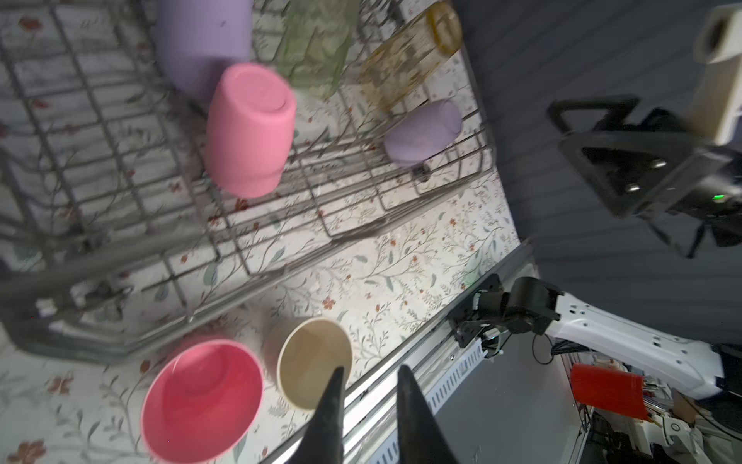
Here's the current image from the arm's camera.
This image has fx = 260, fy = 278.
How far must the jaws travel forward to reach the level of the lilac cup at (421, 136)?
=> 13.1 in
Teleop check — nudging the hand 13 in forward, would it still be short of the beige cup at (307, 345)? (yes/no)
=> No
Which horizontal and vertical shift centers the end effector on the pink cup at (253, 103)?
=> 3.7 in to the left and 3.1 in up
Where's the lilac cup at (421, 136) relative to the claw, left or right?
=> Right
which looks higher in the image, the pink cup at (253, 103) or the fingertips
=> The pink cup at (253, 103)
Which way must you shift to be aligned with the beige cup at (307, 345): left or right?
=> Left
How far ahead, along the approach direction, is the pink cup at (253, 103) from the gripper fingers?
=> 6.6 in
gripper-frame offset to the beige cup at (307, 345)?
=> 3.0 in to the left, 6.7 in down and 6.4 in forward
